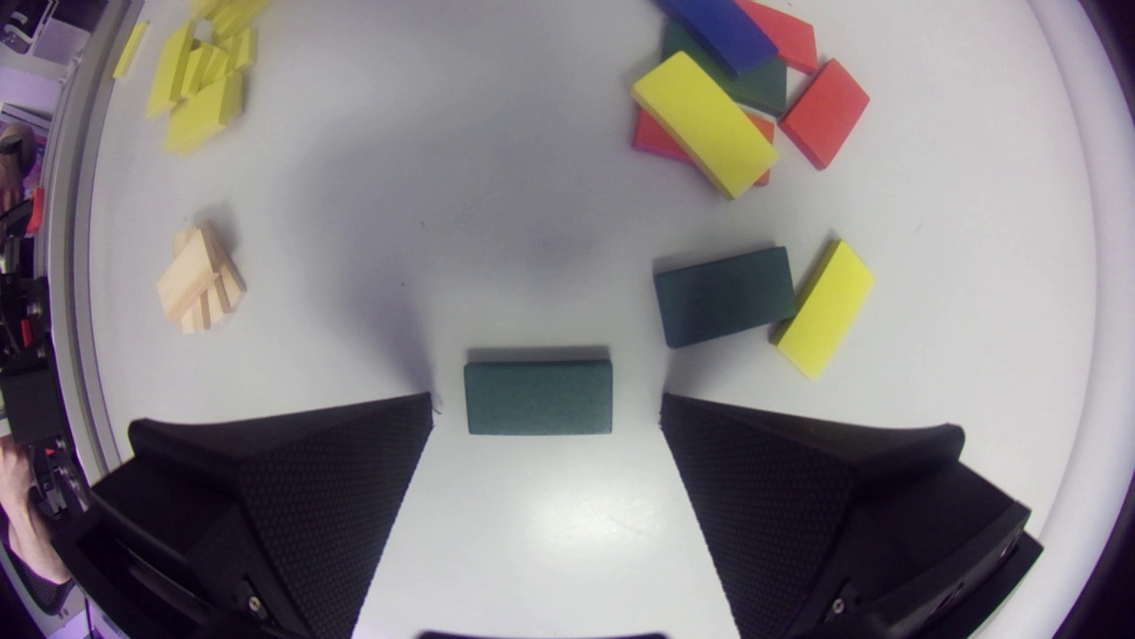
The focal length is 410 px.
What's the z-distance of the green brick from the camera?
11.1 centimeters
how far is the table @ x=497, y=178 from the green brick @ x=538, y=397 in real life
6.3 centimeters
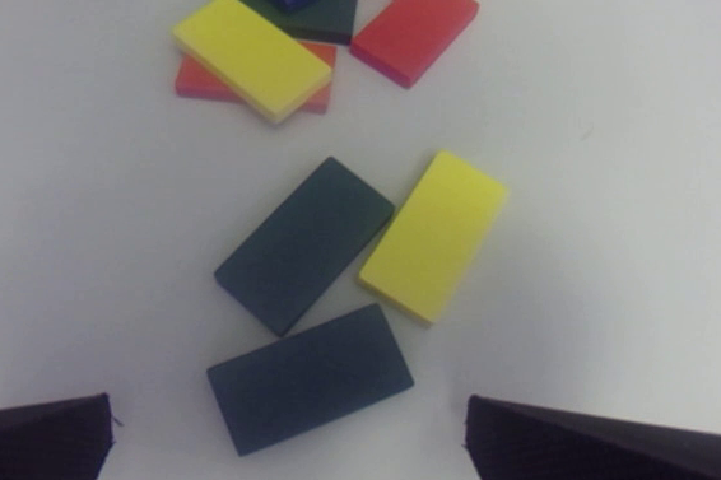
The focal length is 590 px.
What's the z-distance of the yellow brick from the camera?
13.7 centimeters
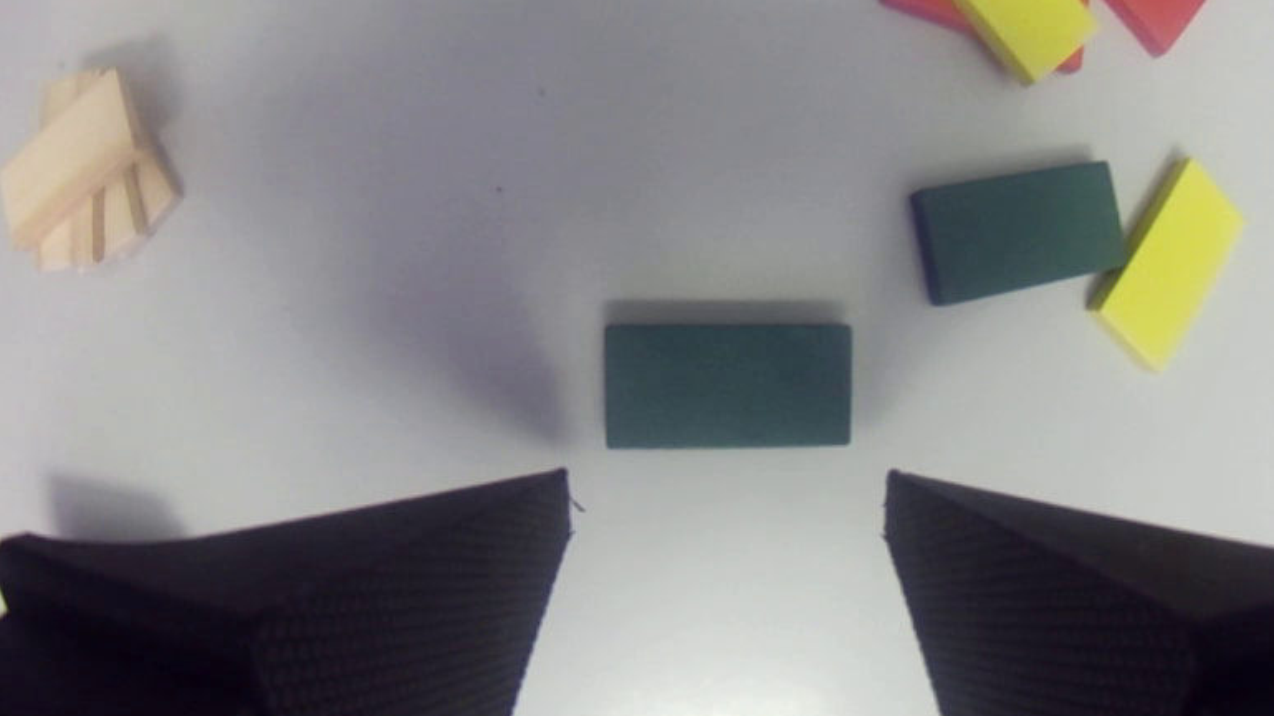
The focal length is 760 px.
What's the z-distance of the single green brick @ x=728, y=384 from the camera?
12.6 centimeters
